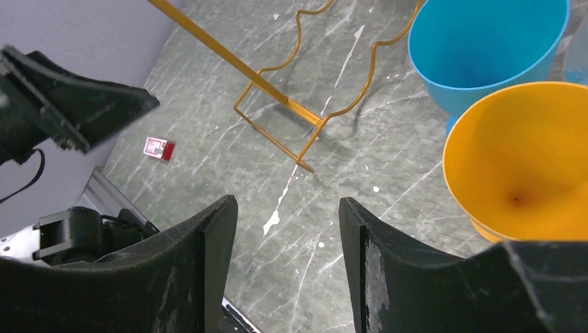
If the gripper pulled the yellow cup at (515, 152) sideways toward itself, which way would the yellow cup at (515, 152) slide, right or left, from the camera's view?
left
A caption banner slides in from one edge of the photo. From which edge, bottom or top, must it come to cover the blue cup at (482, 41) before the yellow cup at (515, 152)?
top
If the photo were a map with north at the top, would the yellow cup at (515, 152) be north of the blue cup at (482, 41)?
no
